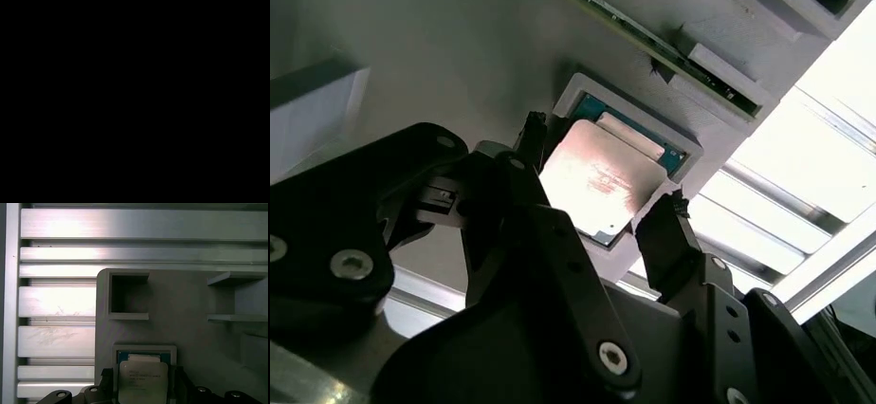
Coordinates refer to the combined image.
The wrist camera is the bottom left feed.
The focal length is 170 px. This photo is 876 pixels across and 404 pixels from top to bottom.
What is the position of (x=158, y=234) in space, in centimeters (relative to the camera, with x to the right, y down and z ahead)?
(2.5, -7.0, 17.7)

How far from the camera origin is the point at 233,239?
179 mm

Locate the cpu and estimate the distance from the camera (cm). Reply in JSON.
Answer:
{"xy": [143, 385], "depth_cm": 14.8}

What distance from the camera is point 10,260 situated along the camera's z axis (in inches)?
6.86

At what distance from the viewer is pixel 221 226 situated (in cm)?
17.9

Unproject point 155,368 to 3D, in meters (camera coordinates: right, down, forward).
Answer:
(0.019, 0.056, 0.149)

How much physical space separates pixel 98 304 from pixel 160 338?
2.66 inches

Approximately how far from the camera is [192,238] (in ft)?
0.584

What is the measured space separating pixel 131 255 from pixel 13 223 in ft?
0.409

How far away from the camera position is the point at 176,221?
0.178 meters

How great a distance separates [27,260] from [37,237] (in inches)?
1.01

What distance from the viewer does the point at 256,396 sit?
0.543 feet

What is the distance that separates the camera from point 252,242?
0.180m

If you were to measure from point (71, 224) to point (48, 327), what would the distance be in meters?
0.107

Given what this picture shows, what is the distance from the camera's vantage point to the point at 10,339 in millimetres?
171
